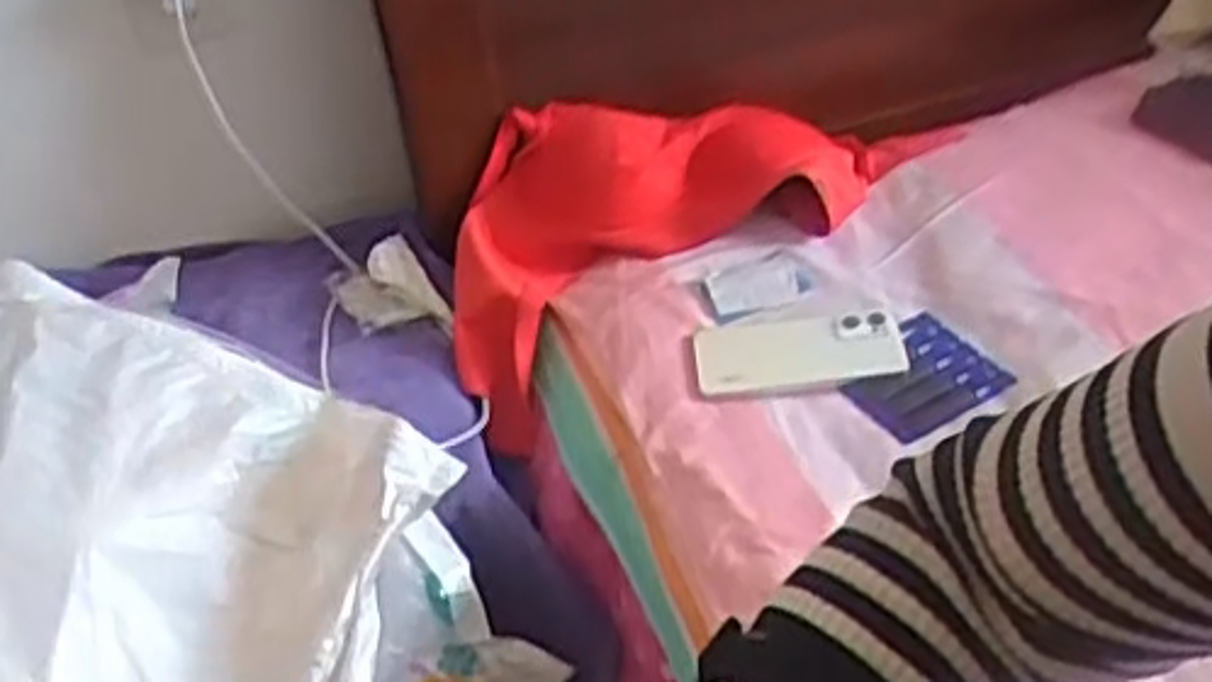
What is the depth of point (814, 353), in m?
1.054
